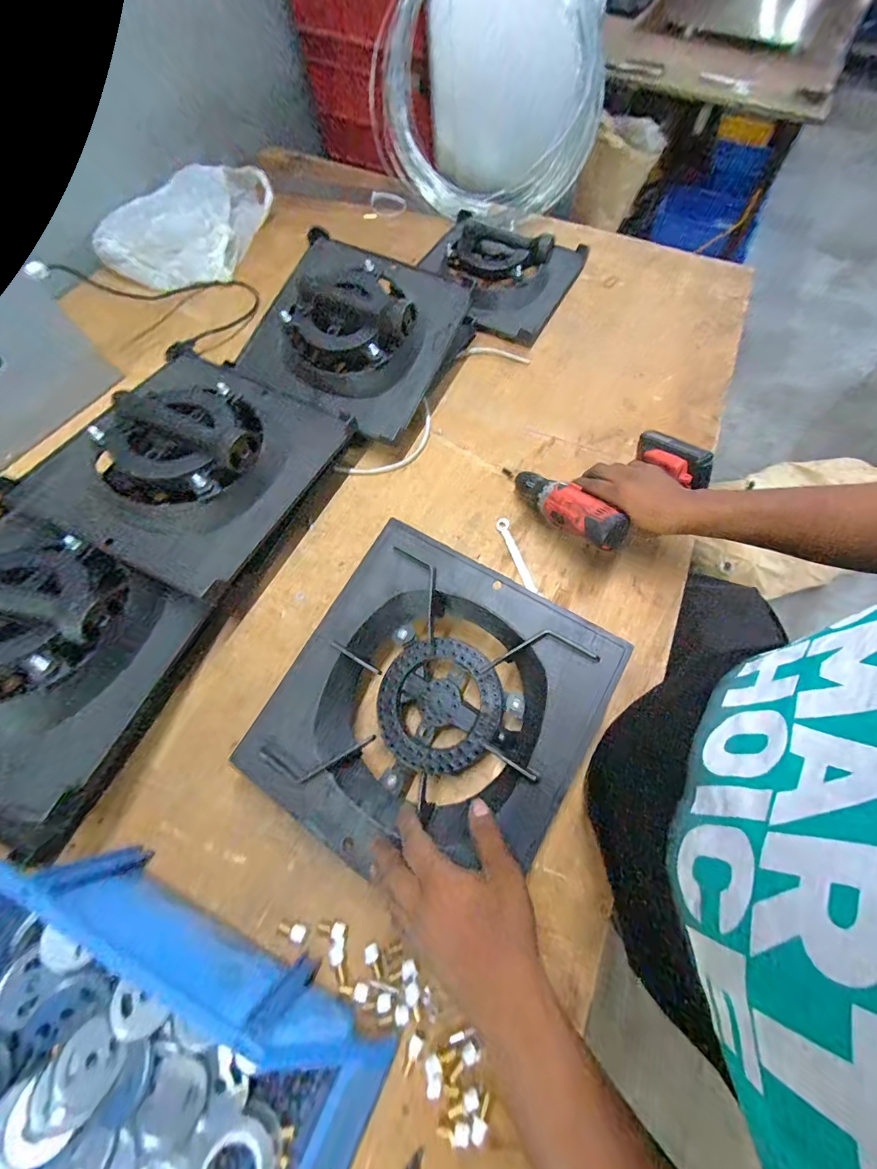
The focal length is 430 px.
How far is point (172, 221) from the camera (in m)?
0.831
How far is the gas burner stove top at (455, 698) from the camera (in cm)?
46.0
